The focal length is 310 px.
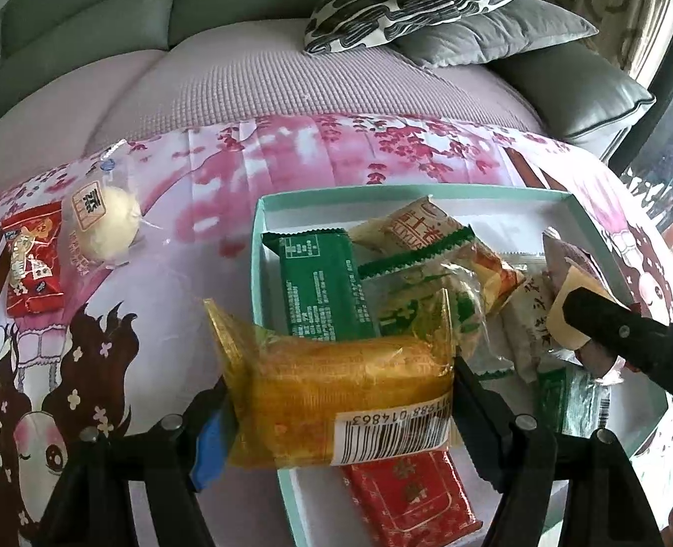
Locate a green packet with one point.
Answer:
(322,283)

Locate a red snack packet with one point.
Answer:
[32, 258]

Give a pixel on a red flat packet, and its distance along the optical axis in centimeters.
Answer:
[407, 502], 11.4 centimeters

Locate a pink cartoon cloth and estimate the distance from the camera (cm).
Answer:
[297, 159], 24.5 cm

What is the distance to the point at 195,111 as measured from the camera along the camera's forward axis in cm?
29.7

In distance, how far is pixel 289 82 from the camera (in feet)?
1.079

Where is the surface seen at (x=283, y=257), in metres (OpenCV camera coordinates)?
(-0.029, -0.008, 0.163)

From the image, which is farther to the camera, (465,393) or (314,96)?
(314,96)

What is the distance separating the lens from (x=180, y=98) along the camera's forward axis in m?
0.310

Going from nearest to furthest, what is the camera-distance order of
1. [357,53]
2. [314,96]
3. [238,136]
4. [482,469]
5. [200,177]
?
1. [482,469]
2. [200,177]
3. [238,136]
4. [314,96]
5. [357,53]

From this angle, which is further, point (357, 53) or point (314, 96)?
point (357, 53)

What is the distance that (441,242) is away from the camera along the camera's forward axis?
0.157 m

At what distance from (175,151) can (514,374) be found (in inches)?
13.03

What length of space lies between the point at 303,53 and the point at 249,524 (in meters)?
0.520

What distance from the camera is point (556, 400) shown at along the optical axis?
13.1 centimetres

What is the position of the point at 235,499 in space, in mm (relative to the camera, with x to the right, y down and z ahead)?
(-53, 115, 119)

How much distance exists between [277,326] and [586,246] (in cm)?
28.4

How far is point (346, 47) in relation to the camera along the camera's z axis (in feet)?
1.187

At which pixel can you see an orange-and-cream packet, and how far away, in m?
(427, 228), 0.166 m

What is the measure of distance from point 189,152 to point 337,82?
209mm

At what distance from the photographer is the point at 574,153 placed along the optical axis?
13.41 inches

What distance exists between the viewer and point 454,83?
0.374 m
